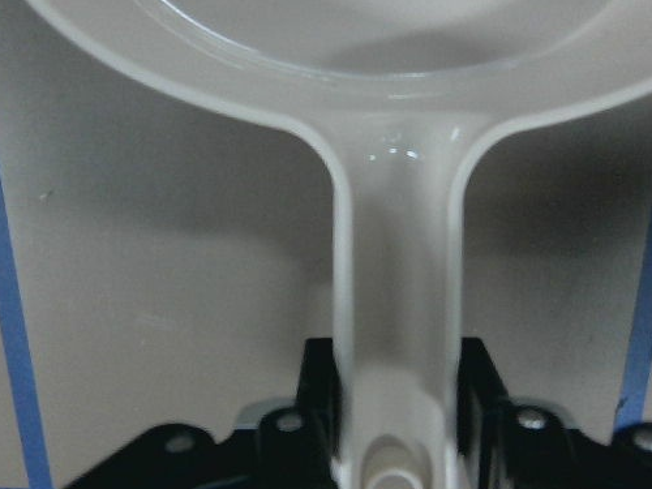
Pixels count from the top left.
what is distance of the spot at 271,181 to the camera around 21.0 centimetres
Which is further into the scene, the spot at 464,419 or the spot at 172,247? the spot at 172,247
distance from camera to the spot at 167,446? around 10.2 centimetres
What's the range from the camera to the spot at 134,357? around 22.6 centimetres
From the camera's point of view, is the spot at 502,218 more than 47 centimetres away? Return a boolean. false
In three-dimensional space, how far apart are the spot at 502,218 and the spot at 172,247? around 11.7 centimetres
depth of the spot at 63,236 around 21.7 centimetres
